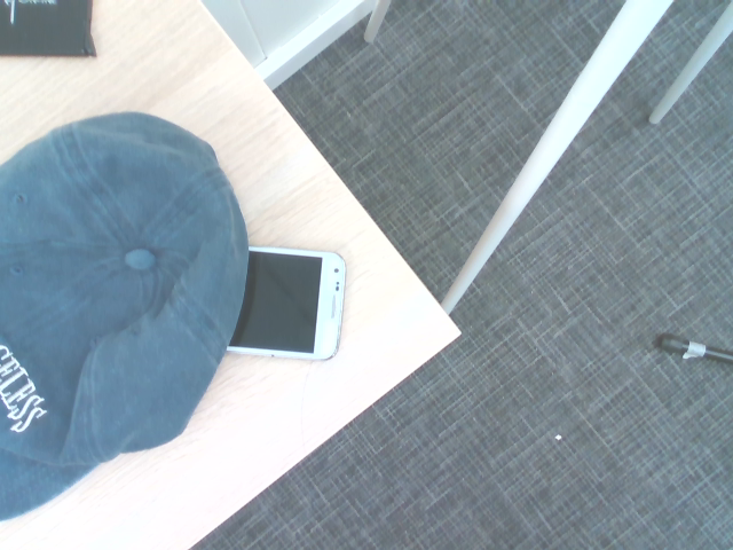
Question: Let me know the depth of the navy cap at [127, 275].
Answer: around 0.406 meters

Question: the depth at the phone at [286, 301]?
Answer: around 0.428 meters

Question: Please tell me the depth of pixel [441, 80] as seen from the camera.
Answer: around 1.250 meters

Question: i need the depth for pixel [58, 193]
Answer: around 0.403 meters

Question: Okay, pixel [281, 226] versus pixel [446, 383]: which one's closer to the camera?
Answer: pixel [281, 226]

